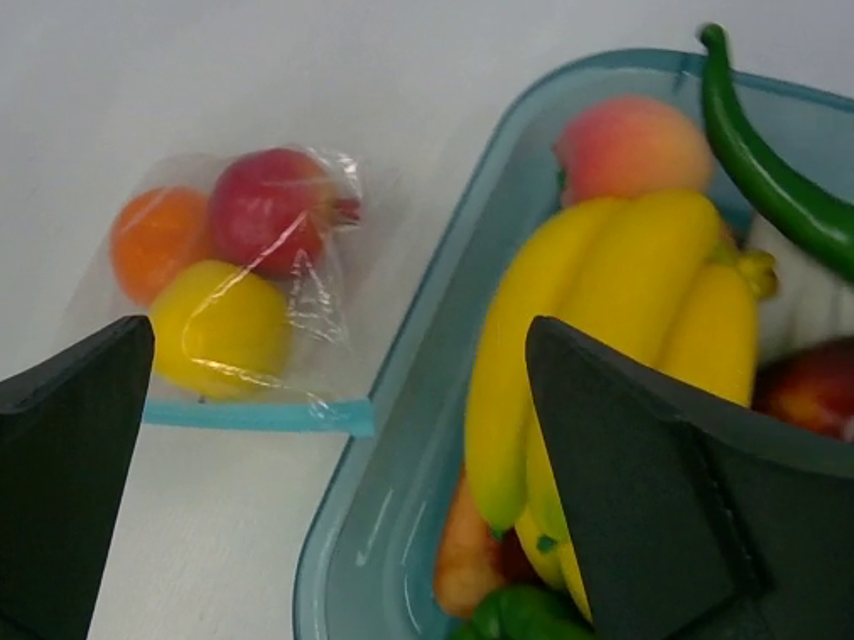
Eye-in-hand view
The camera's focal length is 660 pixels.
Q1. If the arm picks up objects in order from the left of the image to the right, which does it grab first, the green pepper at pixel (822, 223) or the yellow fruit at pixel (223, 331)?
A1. The yellow fruit.

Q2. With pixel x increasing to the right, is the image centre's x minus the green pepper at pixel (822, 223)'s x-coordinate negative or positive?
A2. Negative.

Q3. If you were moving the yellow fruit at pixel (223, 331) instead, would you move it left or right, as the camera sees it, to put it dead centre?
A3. Right.

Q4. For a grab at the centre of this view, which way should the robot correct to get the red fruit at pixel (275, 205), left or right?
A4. Left.

